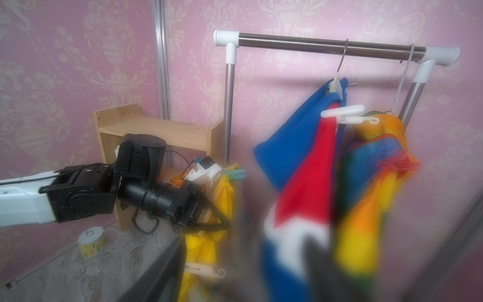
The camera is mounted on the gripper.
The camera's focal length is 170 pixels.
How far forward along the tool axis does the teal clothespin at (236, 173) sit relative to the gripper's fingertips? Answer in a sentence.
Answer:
Along where the gripper points, the separation between its tips and the teal clothespin at (236, 173) is 27.5 cm.
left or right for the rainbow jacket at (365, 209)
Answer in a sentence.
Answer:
Relative to my fingers, the rainbow jacket at (365, 209) is on my right.
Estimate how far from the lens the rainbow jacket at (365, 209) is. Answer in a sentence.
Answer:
The distance from the camera to the rainbow jacket at (365, 209) is 23.5 cm.
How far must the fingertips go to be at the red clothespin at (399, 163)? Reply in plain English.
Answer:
Distance from the fingertips to the red clothespin at (399, 163): 28.0 cm.
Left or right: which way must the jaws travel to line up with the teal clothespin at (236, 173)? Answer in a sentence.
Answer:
Horizontally, the teal clothespin at (236, 173) is offset from the gripper to the left.
